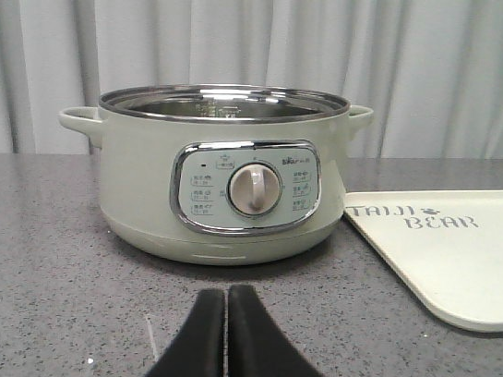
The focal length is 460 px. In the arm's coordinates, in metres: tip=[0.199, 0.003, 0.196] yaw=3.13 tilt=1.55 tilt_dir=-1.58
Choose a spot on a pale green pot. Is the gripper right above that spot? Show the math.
Pale green pot: pixel (137, 199)
Spot straight below the gripper: below the image
Gap right in the image ≈ -0.065 m
Gap up in the image ≈ 0.249 m
Image right, in the arm's axes = (cos(yaw), sin(yaw)) = (cos(3.13), sin(3.13)) = (-1.000, 0.012)
Image up, in the arm's axes = (-sin(yaw), cos(yaw)) = (-0.012, -1.000)
Move = gap right * image right + gap up * image up = -0.065 * (-1.000, 0.012) + 0.249 * (-0.012, -1.000) = (0.062, -0.250) m
Goal = tip + move = (0.199, 0.003) + (0.062, -0.250) = (0.261, -0.247) m
Length of the move = sqrt(0.062^2 + (-0.250)^2) = 0.258 m
Lined up (within 0.02 m)? 0.258 >= 0.02, so no
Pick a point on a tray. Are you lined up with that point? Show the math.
Tray: pixel (463, 260)
Spot straight below the gripper: below the image
Gap right in the image ≈ 0.224 m
Gap up in the image ≈ 0.260 m
Image right, in the arm's axes = (cos(yaw), sin(yaw)) = (cos(3.13), sin(3.13)) = (-1.000, 0.012)
Image up, in the arm's axes = (-sin(yaw), cos(yaw)) = (-0.012, -1.000)
Move = gap right * image right + gap up * image up = 0.224 * (-1.000, 0.012) + 0.260 * (-0.012, -1.000) = (-0.227, -0.257) m
Goal = tip + move = (0.199, 0.003) + (-0.227, -0.257) = (-0.028, -0.254) m
Length of the move = sqrt((-0.227)^2 + (-0.257)^2) = 0.343 m
Lined up (within 0.02 m)? 0.343 >= 0.02, so no
